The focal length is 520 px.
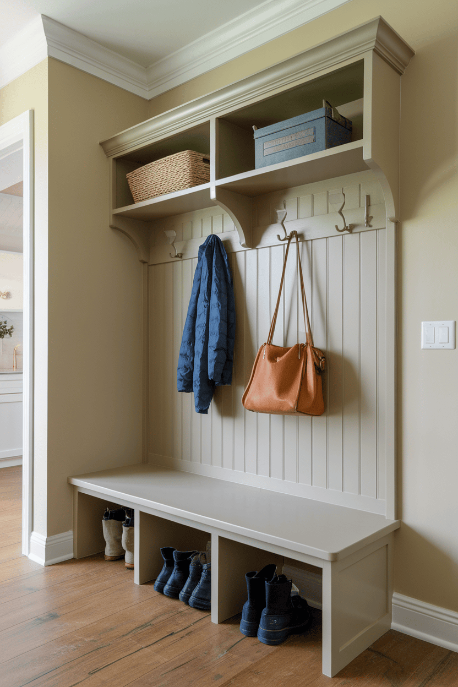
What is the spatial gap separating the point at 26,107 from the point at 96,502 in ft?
6.64

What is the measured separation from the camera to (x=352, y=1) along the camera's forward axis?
206 centimetres

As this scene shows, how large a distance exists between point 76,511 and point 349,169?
1.99 m

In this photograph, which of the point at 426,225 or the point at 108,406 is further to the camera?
the point at 108,406

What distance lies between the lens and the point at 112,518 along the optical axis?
2490 mm

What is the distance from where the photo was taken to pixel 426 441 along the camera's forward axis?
1.86m

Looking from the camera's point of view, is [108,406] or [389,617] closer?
[389,617]

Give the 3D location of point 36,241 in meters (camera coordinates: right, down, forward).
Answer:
(-0.94, -0.50, 2.53)

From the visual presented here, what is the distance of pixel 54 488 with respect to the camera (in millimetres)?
2482

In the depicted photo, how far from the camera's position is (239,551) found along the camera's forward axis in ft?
6.59

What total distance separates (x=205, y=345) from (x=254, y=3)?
59.7 inches

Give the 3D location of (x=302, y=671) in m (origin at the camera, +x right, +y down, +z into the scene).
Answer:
(0.23, 1.04, 1.65)

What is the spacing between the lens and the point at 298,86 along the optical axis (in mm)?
1936

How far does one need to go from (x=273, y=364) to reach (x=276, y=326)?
261mm

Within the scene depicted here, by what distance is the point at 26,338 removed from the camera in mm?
2545

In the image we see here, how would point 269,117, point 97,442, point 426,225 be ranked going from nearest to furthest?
point 426,225 < point 269,117 < point 97,442

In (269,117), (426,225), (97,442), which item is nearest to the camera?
(426,225)

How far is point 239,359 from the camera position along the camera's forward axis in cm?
245

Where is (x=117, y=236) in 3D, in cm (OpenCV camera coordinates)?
(-59, -57, 277)

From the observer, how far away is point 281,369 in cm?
207

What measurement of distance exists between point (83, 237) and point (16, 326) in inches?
116

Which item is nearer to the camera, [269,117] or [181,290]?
[269,117]

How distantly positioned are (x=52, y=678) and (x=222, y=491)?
3.07ft
